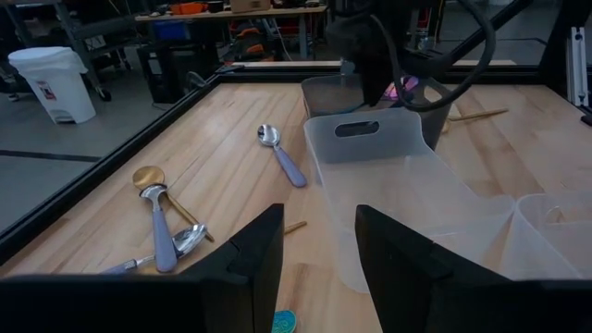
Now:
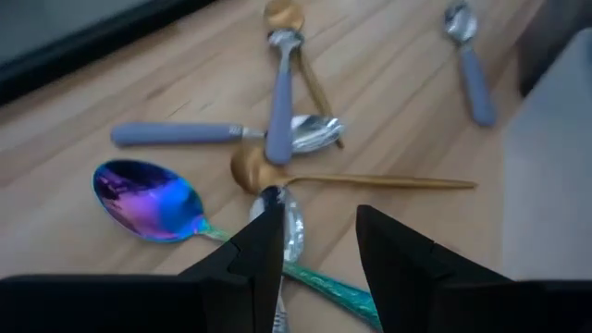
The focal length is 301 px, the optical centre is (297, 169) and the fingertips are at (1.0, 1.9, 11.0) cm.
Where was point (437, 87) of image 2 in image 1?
[267, 176]
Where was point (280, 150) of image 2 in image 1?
[168, 261]
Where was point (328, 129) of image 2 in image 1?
[198, 232]
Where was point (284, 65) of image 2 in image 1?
[156, 207]
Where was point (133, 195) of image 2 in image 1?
out of view
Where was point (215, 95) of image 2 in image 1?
[109, 249]
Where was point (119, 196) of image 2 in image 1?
out of view
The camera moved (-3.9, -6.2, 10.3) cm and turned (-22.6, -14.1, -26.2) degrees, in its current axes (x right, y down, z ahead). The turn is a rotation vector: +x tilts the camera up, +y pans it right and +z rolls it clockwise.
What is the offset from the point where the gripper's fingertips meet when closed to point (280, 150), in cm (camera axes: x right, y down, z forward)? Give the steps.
Same point in image 1: (168, 261)
Lens distortion: small
Without the rotation = (168, 261) rotated by (22.6, 14.1, 26.2) degrees = (249, 96)
Shift in y = 96 - 150 = -54 px
Pixels from centre = 96 - 169 = -73 px
Depth = (focal length * move down - pixels from centre * move ahead) / shift = (301 * (-6.2) - (-73) * 10.3) / (-54) = (-1866.2 - (-751.9)) / (-54) = -1114.3 / (-54) = 20.6 cm
Right of the camera = (x - centre x) * depth / focal length = (280 - 297) * 20.6 / 301 = -1.2 cm
Down from the camera = (y - centre y) * depth / focal length = (150 - 169) * 20.6 / 301 = -1.3 cm
Offset = (right, down, depth) - fingertips = (-1.2, -1.3, 20.6) - (1.0, 1.9, 11.0) = (-2.2, -3.2, 9.6) cm
Is that point where the fingertips would close? no
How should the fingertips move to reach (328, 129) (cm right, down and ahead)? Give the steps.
Same point in image 1: (198, 232)
Lens distortion: small
Without the rotation = (198, 232) rotated by (22.6, 14.1, 26.2) degrees = (283, 83)
Shift in y = 83 - 129 = -46 px
Pixels from centre = 83 - 169 = -86 px
Depth = (focal length * move down - pixels from centre * move ahead) / shift = (301 * (-6.2) - (-86) * 10.3) / (-46) = (-1866.2 - (-885.8)) / (-46) = -980.4 / (-46) = 21.3 cm
Right of the camera = (x - centre x) * depth / focal length = (328 - 297) * 21.3 / 301 = 2.2 cm
Down from the camera = (y - centre y) * depth / focal length = (129 - 169) * 21.3 / 301 = -2.8 cm
Offset = (right, down, depth) - fingertips = (2.2, -2.8, 21.3) - (1.0, 1.9, 11.0) = (1.2, -4.7, 10.3) cm
Is that point where the fingertips would close? no
